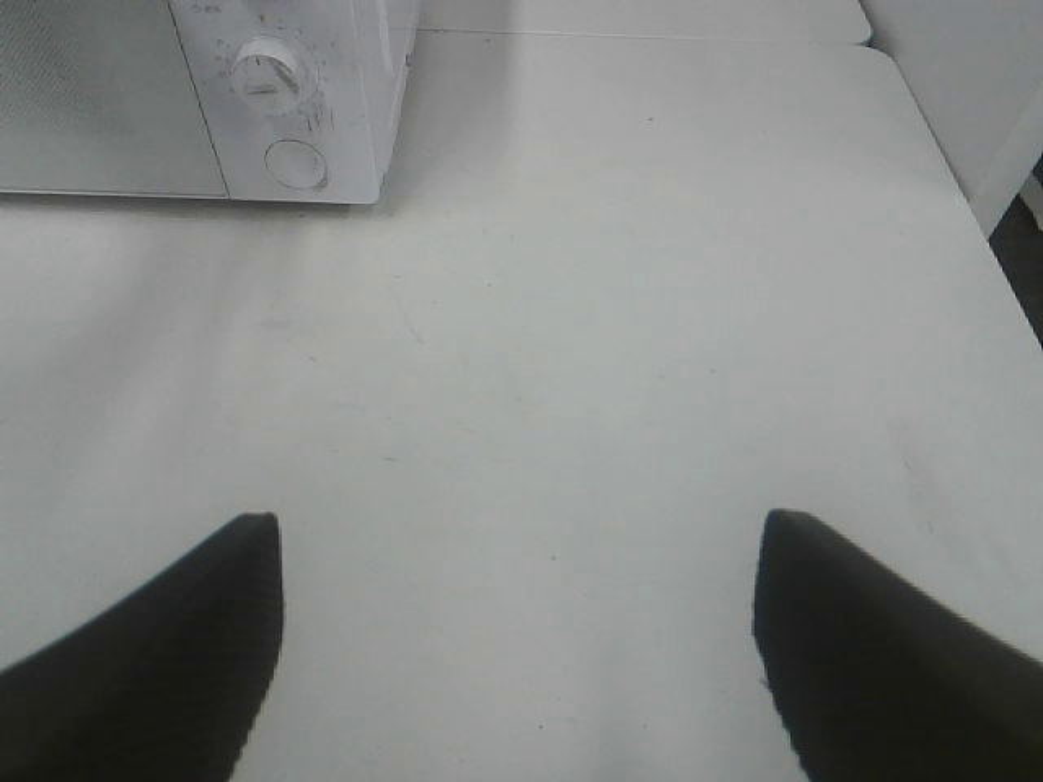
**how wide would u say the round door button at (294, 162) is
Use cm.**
3.5 centimetres

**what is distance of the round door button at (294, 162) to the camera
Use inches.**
19.3 inches

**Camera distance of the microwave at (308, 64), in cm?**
44.0 centimetres

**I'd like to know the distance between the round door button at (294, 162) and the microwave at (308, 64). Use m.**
0.068 metres

